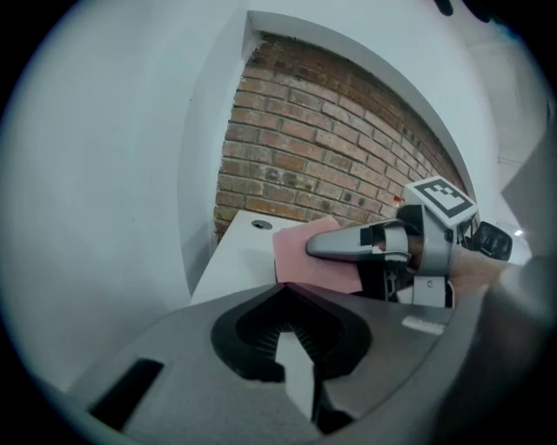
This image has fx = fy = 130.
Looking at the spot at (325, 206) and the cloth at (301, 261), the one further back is the spot at (325, 206).
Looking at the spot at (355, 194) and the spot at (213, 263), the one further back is the spot at (355, 194).
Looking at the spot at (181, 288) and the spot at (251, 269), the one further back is the spot at (181, 288).
